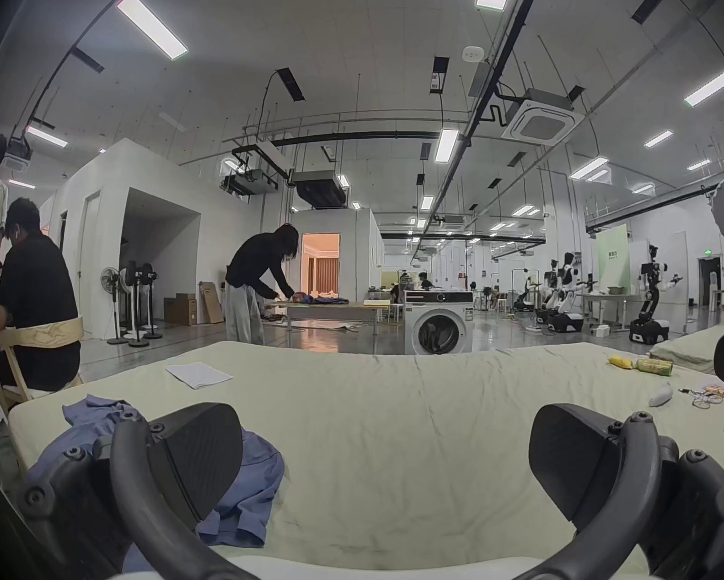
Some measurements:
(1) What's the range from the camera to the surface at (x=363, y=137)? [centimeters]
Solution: 445.8 centimeters
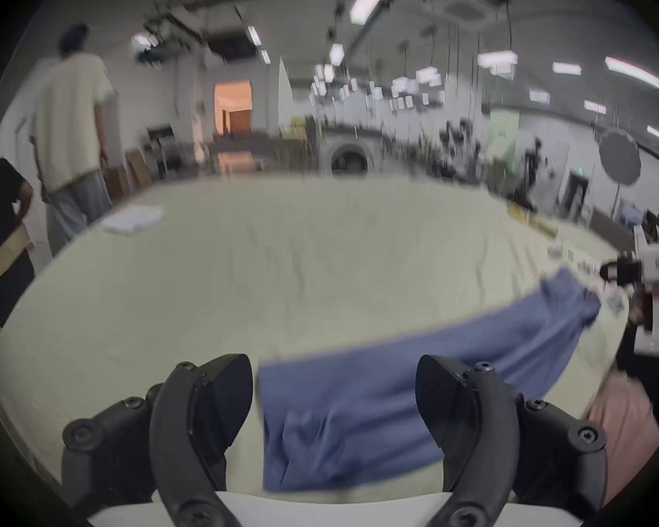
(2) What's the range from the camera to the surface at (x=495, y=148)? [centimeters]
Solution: 387.1 centimeters
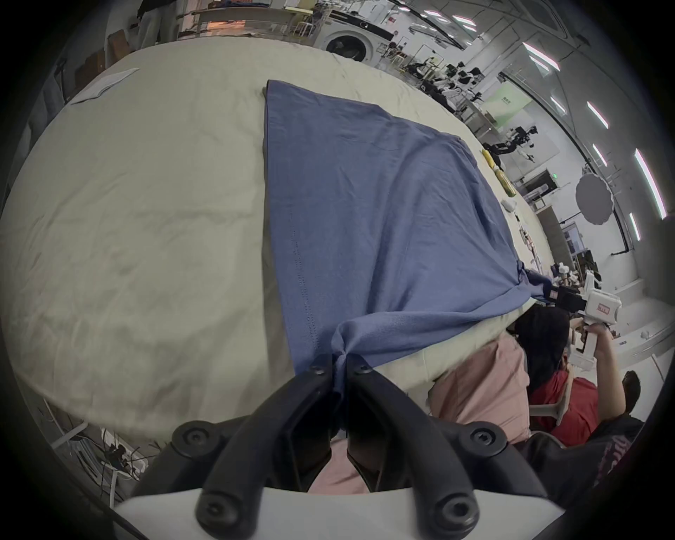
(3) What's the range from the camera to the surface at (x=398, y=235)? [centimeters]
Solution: 19.2 centimeters
